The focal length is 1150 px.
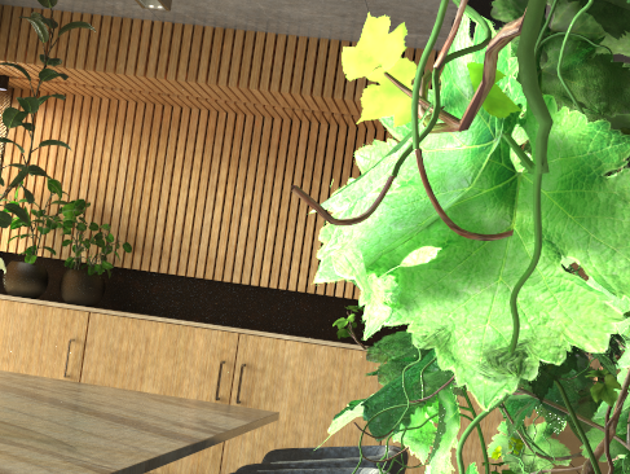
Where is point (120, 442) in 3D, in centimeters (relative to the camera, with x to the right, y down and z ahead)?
(-62, 66, 364)

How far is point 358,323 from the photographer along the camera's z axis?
31.9 feet

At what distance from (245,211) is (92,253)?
1349 mm

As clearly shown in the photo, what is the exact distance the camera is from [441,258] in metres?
0.30

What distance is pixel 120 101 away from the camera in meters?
9.96

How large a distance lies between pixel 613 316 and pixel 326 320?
9.47 m

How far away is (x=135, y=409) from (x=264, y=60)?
14.4ft

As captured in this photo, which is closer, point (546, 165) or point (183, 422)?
point (546, 165)

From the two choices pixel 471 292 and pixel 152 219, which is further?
pixel 152 219

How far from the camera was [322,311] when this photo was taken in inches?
384

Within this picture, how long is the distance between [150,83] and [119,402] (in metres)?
4.42

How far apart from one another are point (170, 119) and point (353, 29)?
2.31 metres

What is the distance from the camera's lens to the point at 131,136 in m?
9.93

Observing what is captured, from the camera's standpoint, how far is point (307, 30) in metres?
8.45

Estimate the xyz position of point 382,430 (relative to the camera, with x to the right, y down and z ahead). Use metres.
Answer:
(0.04, 0.13, 0.76)

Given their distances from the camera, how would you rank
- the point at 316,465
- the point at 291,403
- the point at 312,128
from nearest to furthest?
the point at 316,465 → the point at 291,403 → the point at 312,128

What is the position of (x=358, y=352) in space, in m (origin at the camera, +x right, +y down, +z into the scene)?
(0.34, 0.90, 8.89)

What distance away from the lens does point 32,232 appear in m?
9.66

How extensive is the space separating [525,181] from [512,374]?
0.16ft

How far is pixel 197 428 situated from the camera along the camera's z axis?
4396 mm

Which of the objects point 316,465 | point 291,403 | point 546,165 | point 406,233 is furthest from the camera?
point 291,403

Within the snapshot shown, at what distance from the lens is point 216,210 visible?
32.0ft

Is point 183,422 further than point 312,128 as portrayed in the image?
No
